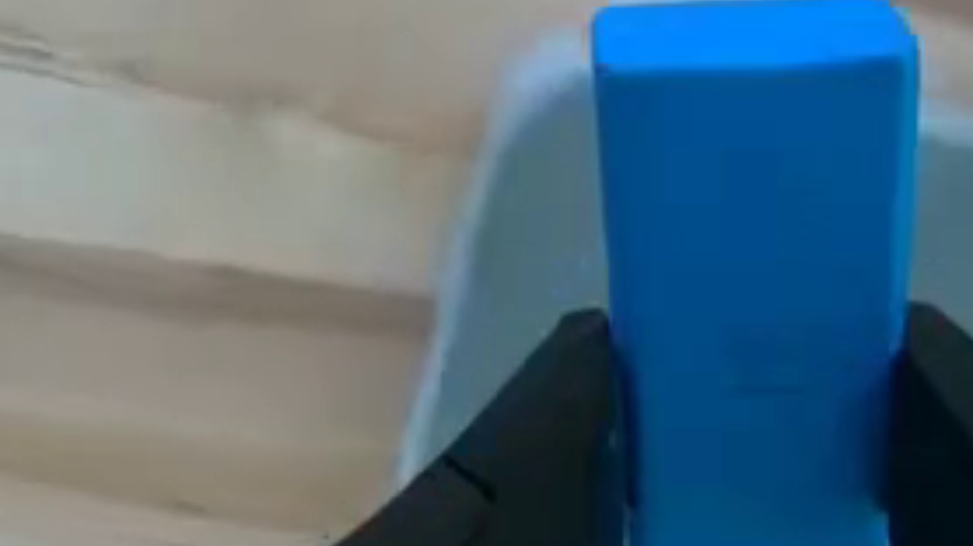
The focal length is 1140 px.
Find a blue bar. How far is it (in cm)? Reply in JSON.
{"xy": [754, 89], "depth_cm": 8.5}
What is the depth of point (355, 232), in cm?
26.3
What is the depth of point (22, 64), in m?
0.240
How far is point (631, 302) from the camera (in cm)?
9.2
